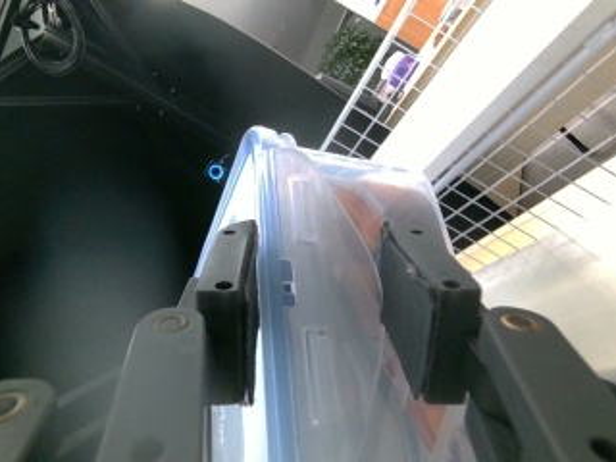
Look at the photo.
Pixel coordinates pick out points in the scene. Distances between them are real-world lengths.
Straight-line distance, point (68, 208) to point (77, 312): 0.37 metres.
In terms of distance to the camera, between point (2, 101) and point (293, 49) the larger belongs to point (293, 49).
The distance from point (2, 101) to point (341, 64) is 2.88 metres.
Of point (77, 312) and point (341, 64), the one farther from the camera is point (341, 64).
